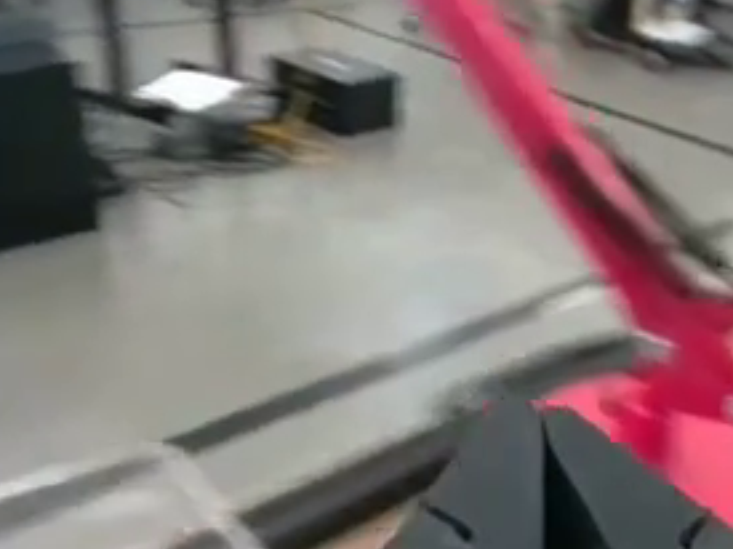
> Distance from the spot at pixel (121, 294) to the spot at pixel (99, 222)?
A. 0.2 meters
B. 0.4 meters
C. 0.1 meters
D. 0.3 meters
B
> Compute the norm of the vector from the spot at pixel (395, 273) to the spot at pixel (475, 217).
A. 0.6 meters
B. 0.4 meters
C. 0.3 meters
B
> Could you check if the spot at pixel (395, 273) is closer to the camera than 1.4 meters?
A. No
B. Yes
A
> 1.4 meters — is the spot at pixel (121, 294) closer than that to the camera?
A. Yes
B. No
B
